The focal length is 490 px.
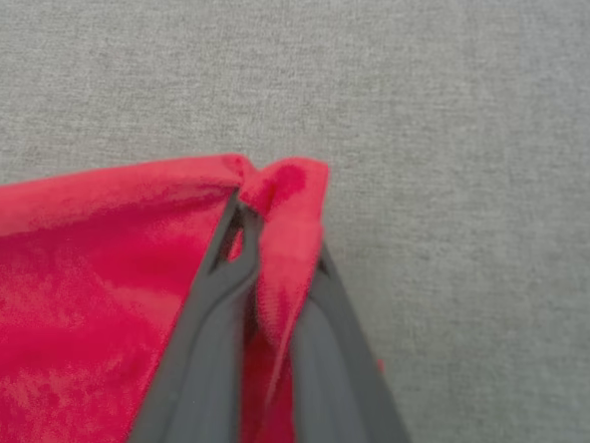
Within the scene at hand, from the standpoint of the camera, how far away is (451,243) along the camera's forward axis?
6.42 inches

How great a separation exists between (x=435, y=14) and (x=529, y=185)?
3.26 inches

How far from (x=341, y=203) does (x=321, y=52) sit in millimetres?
68

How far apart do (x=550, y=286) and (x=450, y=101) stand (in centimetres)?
7.3

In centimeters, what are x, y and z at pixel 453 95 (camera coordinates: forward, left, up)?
(18.3, -6.0, 4.8)

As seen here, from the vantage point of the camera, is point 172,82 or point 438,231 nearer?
point 438,231

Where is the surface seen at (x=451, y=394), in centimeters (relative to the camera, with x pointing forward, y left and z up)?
(14.9, -4.5, -4.9)

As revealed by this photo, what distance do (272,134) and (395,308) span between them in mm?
76

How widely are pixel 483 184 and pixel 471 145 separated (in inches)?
0.61

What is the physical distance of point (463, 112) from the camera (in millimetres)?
181

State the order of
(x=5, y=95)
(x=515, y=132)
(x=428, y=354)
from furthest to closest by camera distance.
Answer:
(x=5, y=95), (x=515, y=132), (x=428, y=354)

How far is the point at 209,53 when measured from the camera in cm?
19.9

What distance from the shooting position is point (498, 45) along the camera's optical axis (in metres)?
0.191

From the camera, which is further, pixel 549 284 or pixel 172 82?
pixel 172 82

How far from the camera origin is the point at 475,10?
0.653ft

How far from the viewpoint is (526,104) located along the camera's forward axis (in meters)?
0.180

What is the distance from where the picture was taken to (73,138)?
187 mm

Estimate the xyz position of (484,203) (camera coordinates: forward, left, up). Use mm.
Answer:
(167, -63, 7)

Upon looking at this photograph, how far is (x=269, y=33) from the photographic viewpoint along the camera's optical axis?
0.201m

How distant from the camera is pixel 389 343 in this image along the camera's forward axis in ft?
0.504

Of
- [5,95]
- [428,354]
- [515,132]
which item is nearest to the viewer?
[428,354]

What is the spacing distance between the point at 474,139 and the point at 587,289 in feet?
0.196

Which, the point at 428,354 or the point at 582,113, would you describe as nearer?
the point at 428,354
